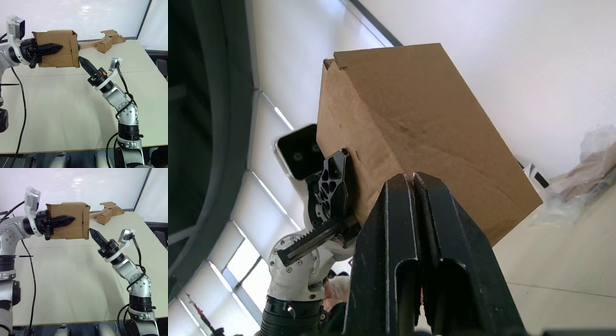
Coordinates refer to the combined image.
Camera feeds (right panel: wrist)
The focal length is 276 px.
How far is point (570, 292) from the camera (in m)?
0.405
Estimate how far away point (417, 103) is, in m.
0.129
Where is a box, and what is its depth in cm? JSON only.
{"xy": [407, 119], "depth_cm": 12.3}
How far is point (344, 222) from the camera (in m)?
0.182
